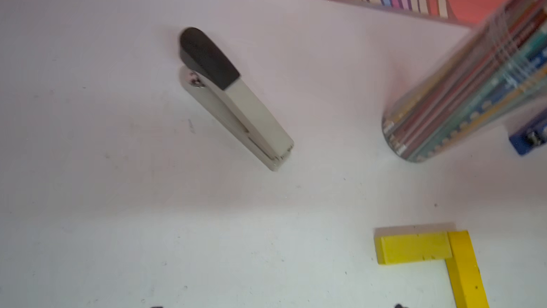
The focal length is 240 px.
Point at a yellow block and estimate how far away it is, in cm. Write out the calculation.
Pixel: (462, 265)
Edges: (450, 279), (479, 271)
Size in pixels = √((479 − 450)² + (279 − 271)²) = 30 px
True size ≈ 3.3 cm
Distance = focal length × true size / size in pixels = 240 × 3.3 / 30 = 26.4 cm
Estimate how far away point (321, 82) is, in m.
0.309
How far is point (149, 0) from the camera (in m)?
0.287
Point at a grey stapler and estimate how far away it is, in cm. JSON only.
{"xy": [210, 80], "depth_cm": 22.3}
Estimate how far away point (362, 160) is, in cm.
29.3
